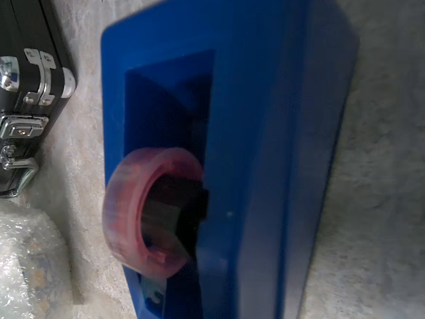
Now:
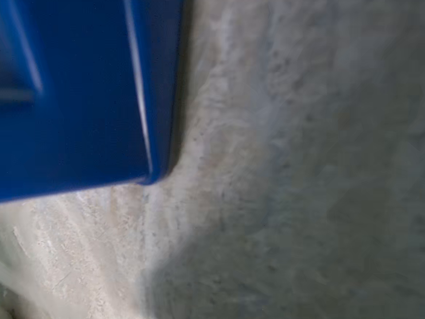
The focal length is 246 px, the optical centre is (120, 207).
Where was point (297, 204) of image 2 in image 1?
out of view
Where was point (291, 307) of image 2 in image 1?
out of view
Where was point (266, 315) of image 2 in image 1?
out of view
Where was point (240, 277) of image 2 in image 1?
out of view
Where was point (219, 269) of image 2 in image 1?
out of view
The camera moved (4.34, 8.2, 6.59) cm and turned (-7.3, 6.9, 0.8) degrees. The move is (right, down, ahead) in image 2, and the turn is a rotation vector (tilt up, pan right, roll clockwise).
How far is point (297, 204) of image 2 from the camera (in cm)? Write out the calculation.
Match in image 1: out of view, so can't triangulate
Depth ≈ 6.0 cm
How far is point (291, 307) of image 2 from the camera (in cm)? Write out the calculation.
Match in image 1: out of view, so can't triangulate
Depth ≈ 6.7 cm
